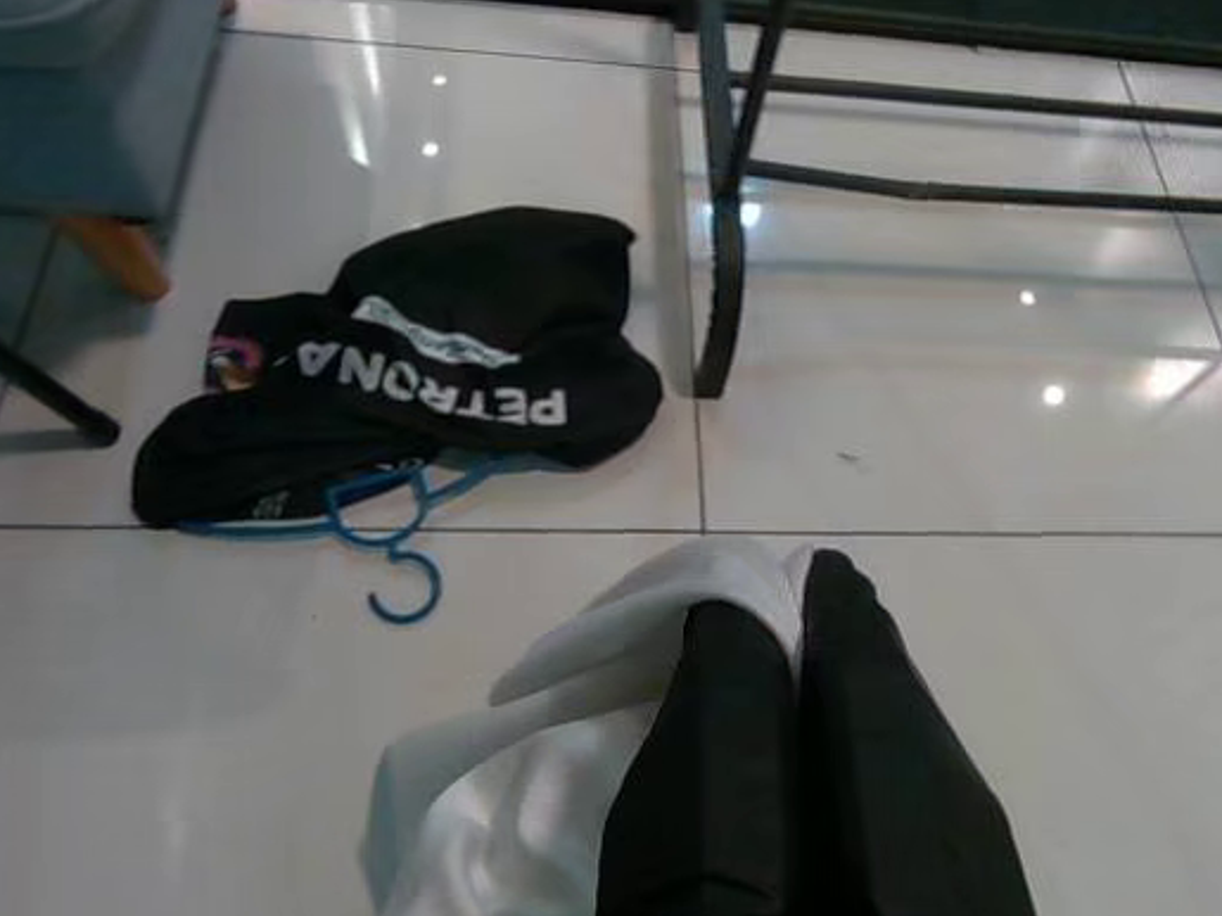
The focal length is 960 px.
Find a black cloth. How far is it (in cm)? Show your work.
Pixel: (466, 335)
Endpoints: (185, 401), (622, 324)
Apparent size = sqrt((622 - 185)^2 + (401 - 324)^2) = 444 px
Real size ≈ 34.5 cm
Distance from the camera = focal length * real size / apparent size = 960 * 34.5 / 444 = 74.6 cm
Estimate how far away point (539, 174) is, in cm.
90.1
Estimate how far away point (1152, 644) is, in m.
0.804
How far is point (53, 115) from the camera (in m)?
0.556
